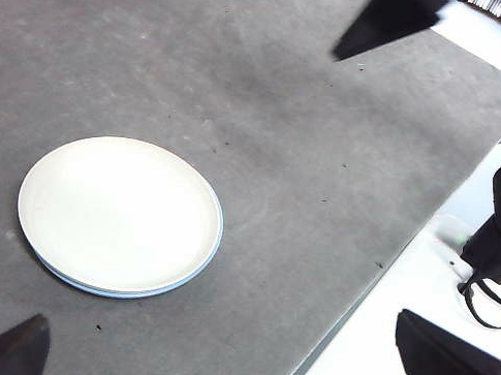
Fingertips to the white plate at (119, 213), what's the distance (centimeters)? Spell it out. Forty centimetres
